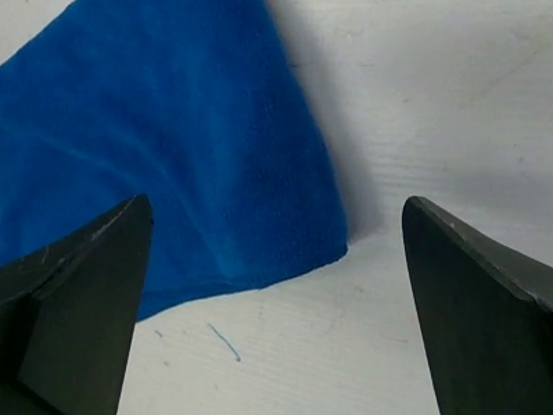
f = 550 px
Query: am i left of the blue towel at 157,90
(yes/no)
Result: no
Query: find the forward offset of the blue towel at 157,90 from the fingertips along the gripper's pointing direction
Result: 0.087 m
